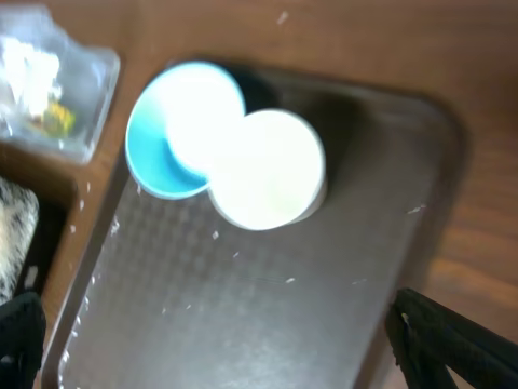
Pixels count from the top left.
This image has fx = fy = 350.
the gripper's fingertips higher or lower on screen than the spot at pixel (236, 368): Higher.
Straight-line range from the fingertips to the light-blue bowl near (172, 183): 0.242m.
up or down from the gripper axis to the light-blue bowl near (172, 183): Down.
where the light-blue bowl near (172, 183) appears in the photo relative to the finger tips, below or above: Above.
